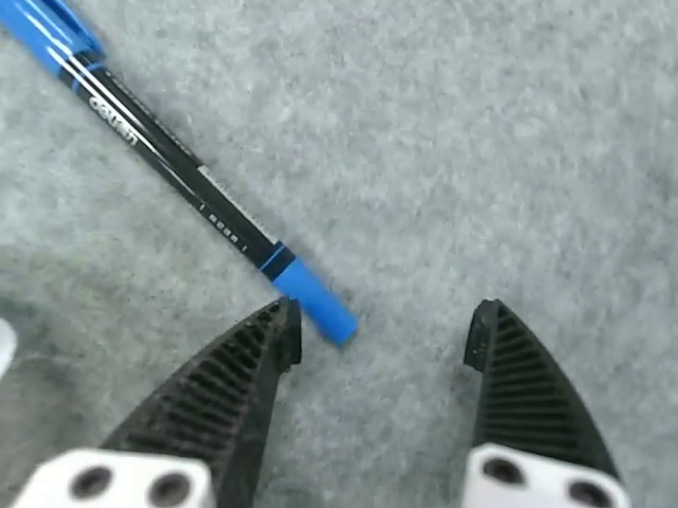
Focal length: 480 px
Prompt: I'm wondering how far the surface at (298, 194) is from the surface at (74, 93). (Unit: mm) Number only.
Response: 64

Prompt: How far into the scene is the surface at (413, 149), counting from the camera? (Unit: mm) Number only.
Response: 133

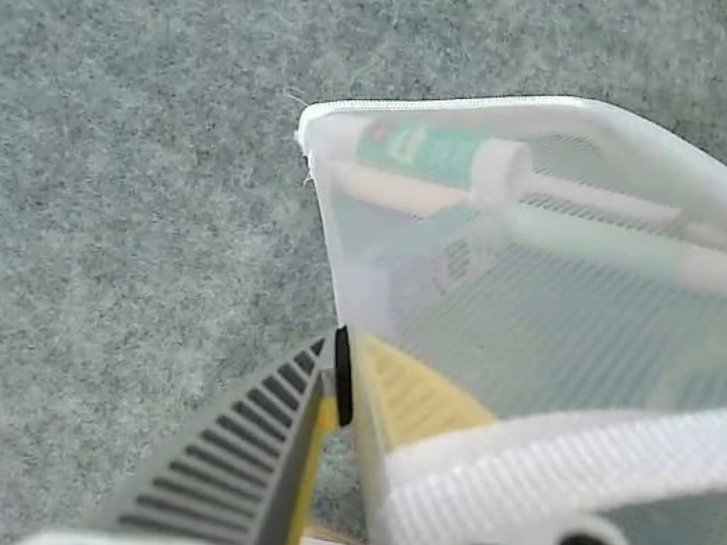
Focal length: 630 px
Prompt: I'm wondering how far the surface at (231, 512) is from the surface at (251, 191). (Unit: mm) Number only.
Response: 198

Prompt: How far into the scene is the surface at (46, 85), counting from the camera? (Unit: mm) Number only.
Response: 242

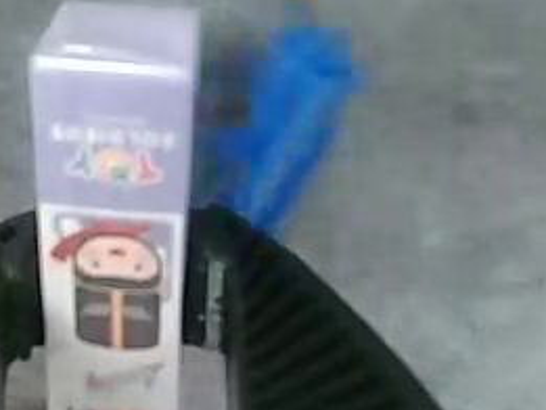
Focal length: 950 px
Prompt: I'm wondering how far the surface at (408, 356) is from the surface at (358, 249). (Unit: mm) Number only.
Response: 26

Prompt: How far into the scene is the surface at (388, 264), counting from the camera? (Unit: mm) Number only.
Response: 155

